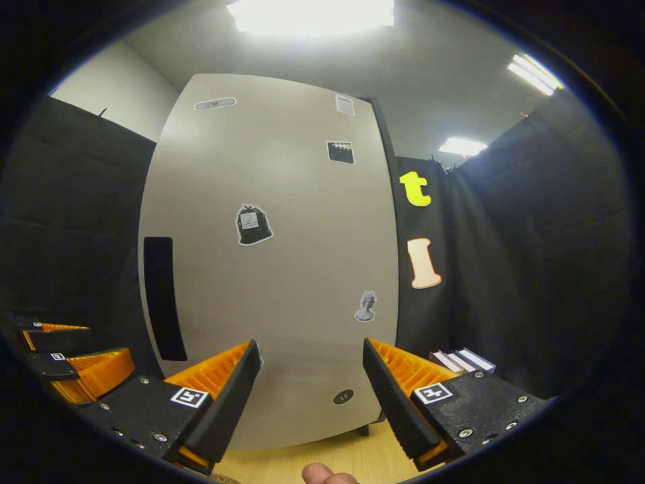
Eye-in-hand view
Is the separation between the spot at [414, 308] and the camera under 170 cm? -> Yes.
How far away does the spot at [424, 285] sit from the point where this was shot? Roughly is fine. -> I'd say 88 cm.
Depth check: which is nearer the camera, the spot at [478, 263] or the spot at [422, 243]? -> The spot at [478, 263], it seems.
